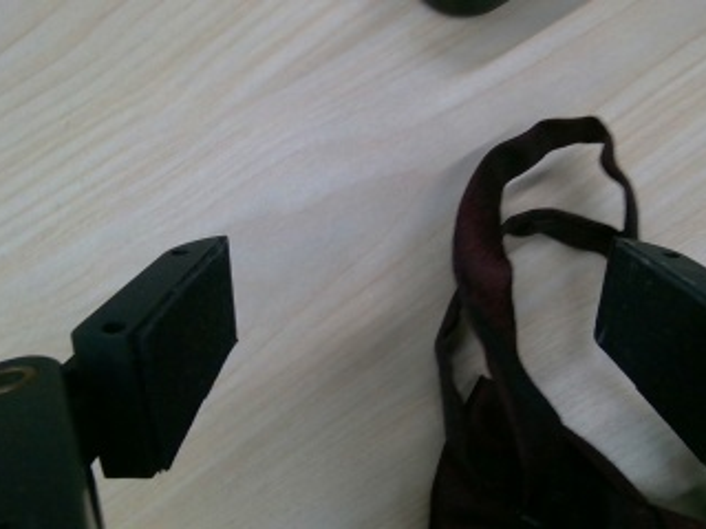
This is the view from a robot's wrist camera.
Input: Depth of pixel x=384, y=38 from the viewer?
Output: Approximately 0.152 m.
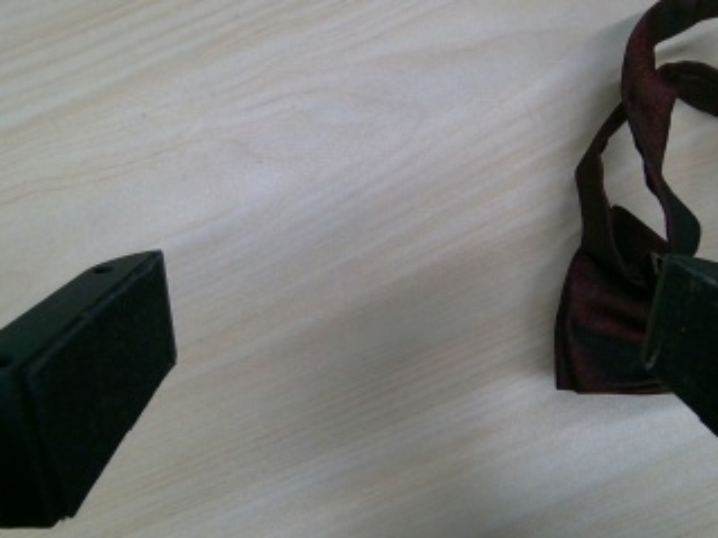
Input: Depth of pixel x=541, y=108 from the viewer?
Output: Approximately 0.158 m.
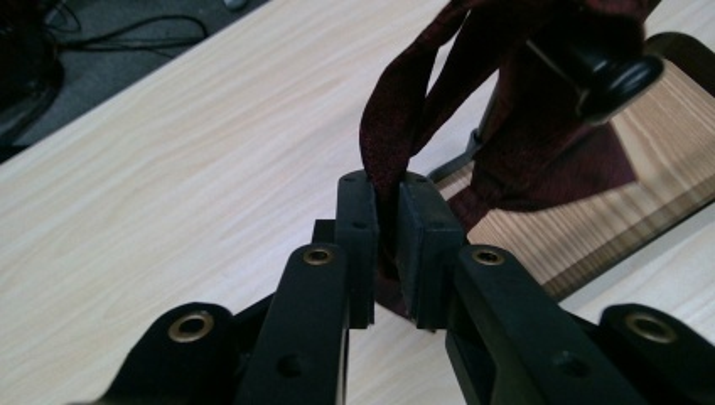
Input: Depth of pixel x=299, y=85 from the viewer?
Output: Approximately 0.299 m.
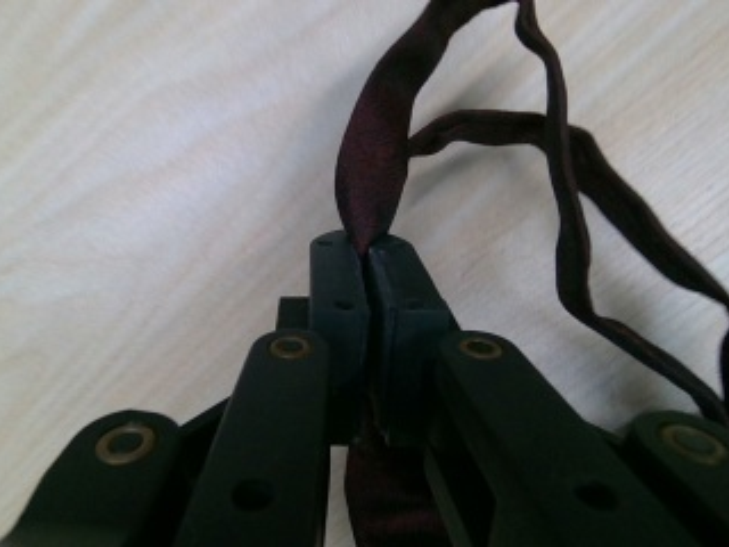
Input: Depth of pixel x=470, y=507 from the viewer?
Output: Approximately 0.071 m.
